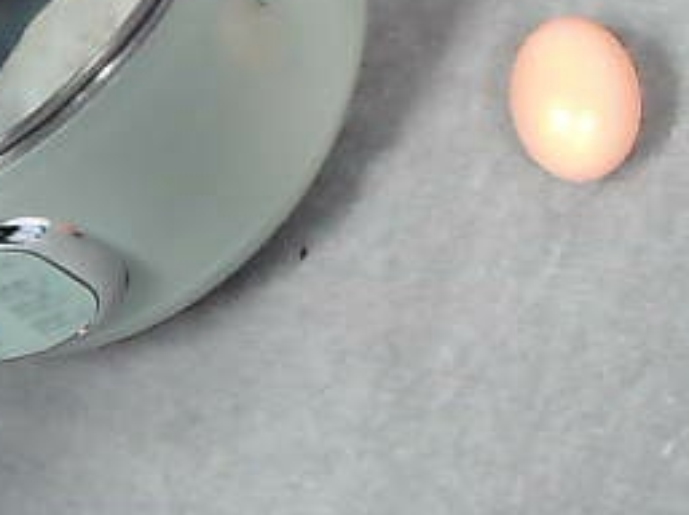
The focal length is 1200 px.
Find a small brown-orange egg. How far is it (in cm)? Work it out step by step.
Location: (575, 76)
Edge pixels: (575, 17), (575, 181)
Span in pixels = 181 − 17 = 164 px
Real span ≈ 5.5 cm
Depth = focal length × real span ÷ span in pixels = 1200 × 5.5 ÷ 164 = 40.2 cm
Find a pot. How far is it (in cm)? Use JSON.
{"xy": [1, 76], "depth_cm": 51.0}
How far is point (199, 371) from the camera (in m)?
0.44
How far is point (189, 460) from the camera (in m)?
0.42
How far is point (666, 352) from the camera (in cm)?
37.8
